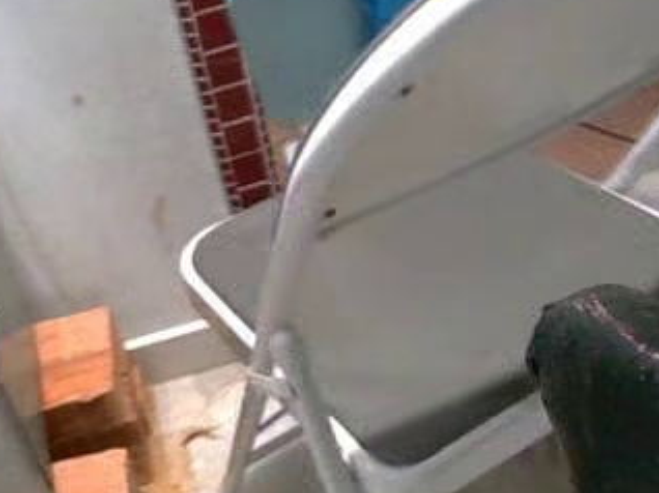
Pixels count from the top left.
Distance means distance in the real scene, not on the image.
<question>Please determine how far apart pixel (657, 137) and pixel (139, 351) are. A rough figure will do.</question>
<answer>Approx. 77 centimeters</answer>
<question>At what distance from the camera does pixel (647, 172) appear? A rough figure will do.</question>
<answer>Approx. 84 centimeters</answer>
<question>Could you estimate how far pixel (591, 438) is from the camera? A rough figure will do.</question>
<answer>Approx. 9 centimeters</answer>
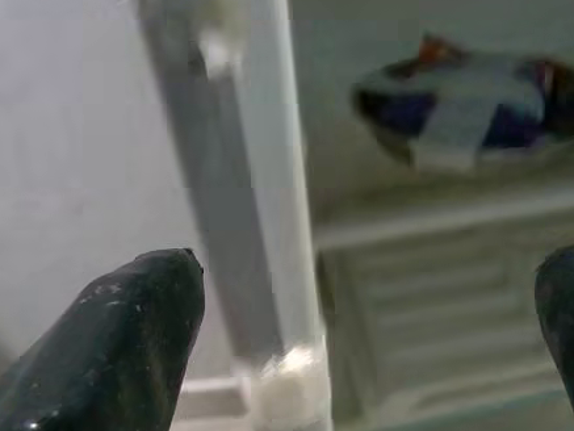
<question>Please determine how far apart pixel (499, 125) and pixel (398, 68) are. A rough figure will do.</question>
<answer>Approx. 10 centimeters</answer>
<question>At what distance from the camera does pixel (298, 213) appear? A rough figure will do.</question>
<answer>Approx. 18 centimeters</answer>
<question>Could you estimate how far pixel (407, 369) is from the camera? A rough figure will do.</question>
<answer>Approx. 40 centimeters</answer>
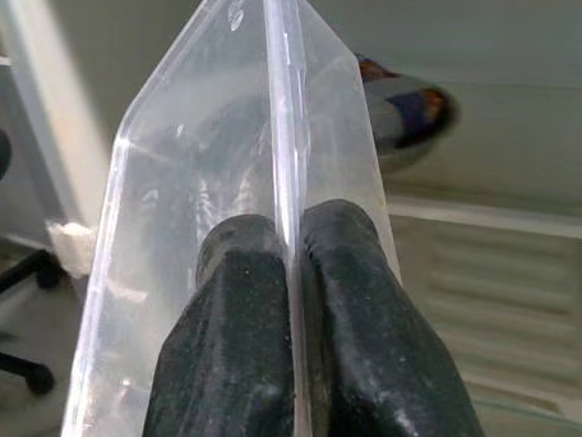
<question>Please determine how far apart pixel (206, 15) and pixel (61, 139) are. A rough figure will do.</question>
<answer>Approx. 18 centimeters</answer>
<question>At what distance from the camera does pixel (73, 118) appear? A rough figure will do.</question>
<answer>Approx. 30 centimeters</answer>
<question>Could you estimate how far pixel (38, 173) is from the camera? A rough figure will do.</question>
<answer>Approx. 30 centimeters</answer>
